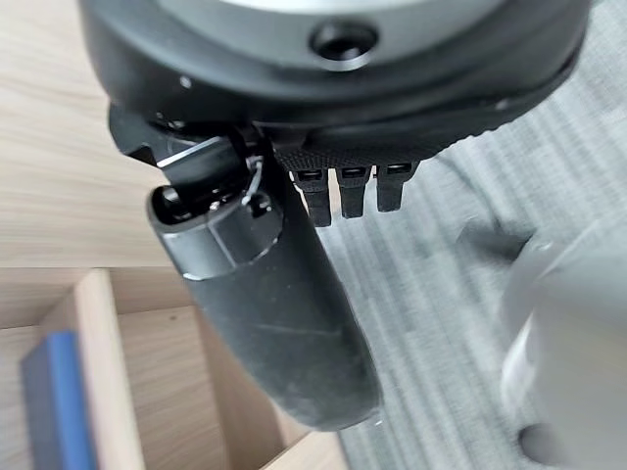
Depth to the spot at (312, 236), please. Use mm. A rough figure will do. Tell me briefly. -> 71 mm or so.
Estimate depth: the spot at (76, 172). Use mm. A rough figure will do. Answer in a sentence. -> I'd say 286 mm.
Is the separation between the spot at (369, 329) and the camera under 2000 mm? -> Yes
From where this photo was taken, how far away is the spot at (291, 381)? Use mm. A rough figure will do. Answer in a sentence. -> It's roughly 77 mm from the lens.
